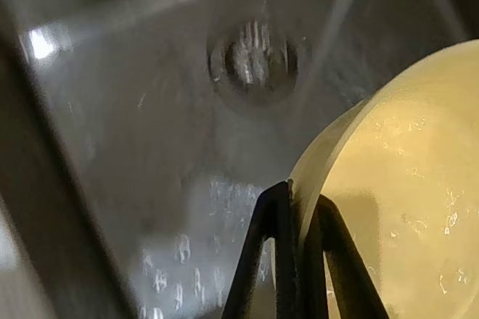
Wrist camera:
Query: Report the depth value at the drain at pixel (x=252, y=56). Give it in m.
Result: About 0.541 metres from the camera.
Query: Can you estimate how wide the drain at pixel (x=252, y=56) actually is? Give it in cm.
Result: It measures about 10.1 centimetres.
